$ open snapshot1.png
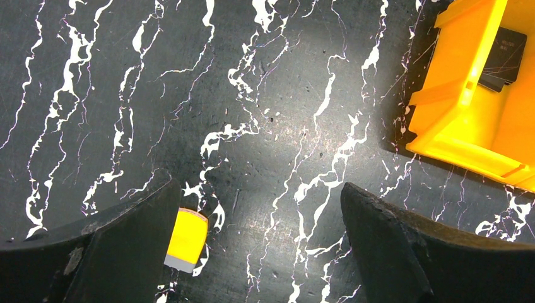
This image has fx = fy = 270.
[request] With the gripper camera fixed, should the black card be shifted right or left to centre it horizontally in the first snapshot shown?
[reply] left
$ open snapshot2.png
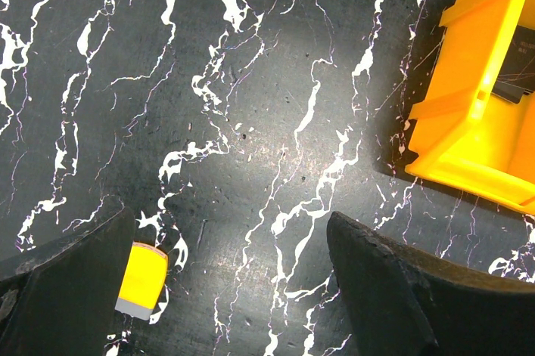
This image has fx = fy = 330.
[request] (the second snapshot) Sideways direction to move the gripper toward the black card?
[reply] right
